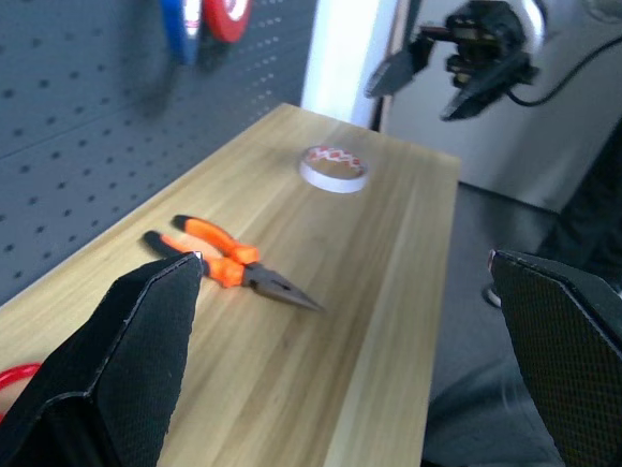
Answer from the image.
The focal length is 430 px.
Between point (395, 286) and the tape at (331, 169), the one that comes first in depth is point (395, 286).
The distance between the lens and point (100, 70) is 291 mm.
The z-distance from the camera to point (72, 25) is 259 mm.
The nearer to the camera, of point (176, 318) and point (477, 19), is point (176, 318).
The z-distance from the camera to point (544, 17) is 308 mm.
